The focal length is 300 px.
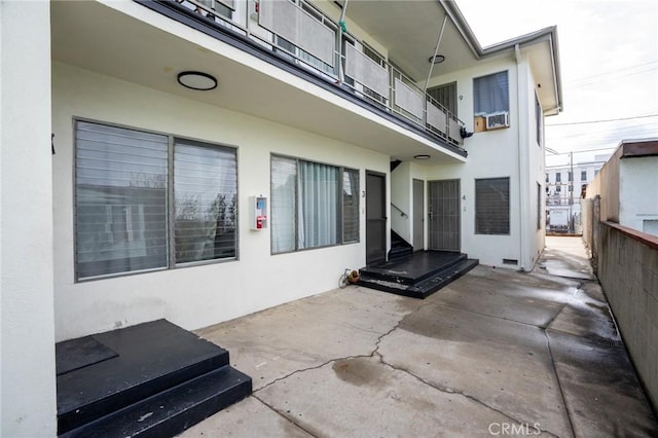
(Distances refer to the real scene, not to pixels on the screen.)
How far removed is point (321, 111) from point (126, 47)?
2.54 m

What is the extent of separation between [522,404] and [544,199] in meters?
11.8

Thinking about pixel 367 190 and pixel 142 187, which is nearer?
pixel 142 187

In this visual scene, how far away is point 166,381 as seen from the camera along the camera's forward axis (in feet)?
8.05

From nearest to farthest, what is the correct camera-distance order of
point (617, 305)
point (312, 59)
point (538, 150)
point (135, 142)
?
1. point (135, 142)
2. point (617, 305)
3. point (312, 59)
4. point (538, 150)

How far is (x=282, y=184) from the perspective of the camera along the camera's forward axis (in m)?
5.35

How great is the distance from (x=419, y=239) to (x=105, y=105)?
8.52 meters

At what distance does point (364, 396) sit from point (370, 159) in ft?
18.6

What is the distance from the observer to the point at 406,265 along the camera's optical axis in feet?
24.2

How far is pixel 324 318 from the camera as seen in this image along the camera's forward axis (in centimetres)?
464

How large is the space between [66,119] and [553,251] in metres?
15.1

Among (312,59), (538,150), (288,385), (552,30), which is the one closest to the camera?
(288,385)

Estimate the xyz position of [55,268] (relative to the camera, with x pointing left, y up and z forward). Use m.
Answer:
(2.72, -0.50, 3.01)

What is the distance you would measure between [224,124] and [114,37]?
6.00 ft

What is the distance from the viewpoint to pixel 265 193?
500 centimetres

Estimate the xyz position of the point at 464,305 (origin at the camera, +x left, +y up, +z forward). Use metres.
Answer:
(-2.37, -1.53, 5.32)

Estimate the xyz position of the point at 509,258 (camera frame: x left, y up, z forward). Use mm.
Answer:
(-5047, -1107, 8469)

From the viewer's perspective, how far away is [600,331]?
421 cm

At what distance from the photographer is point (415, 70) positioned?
9414 mm

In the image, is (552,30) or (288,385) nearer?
(288,385)

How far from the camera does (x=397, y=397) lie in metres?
2.66

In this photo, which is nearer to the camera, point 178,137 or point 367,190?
point 178,137

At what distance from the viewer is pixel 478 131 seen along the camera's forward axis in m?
8.99
